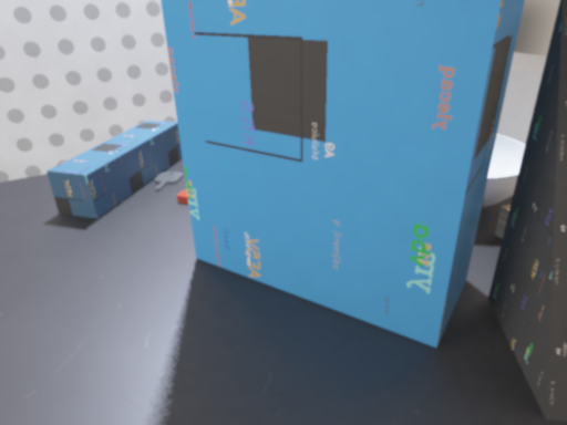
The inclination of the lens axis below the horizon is 28°.
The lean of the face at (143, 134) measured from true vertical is 89°.
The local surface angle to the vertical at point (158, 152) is 0°.
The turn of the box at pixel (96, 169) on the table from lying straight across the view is 74°.
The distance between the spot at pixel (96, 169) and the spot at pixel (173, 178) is 10 centimetres.
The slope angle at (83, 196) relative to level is 90°.
